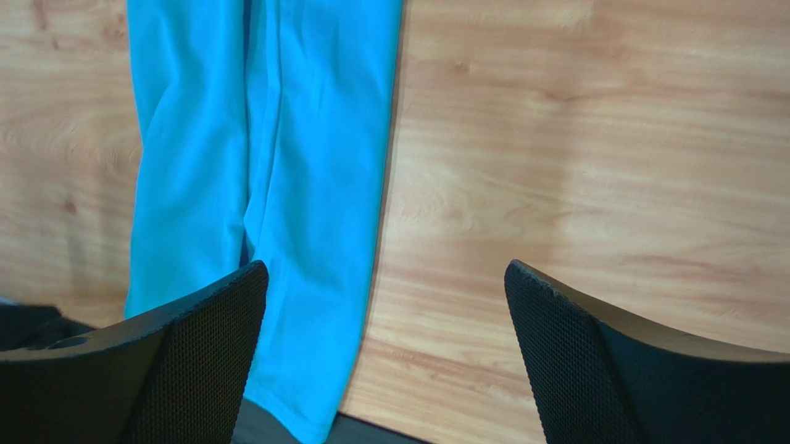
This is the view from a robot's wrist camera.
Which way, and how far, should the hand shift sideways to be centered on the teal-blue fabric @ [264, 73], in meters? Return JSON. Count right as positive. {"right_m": -0.088}
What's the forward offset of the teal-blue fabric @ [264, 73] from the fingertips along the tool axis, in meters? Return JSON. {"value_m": 0.175}
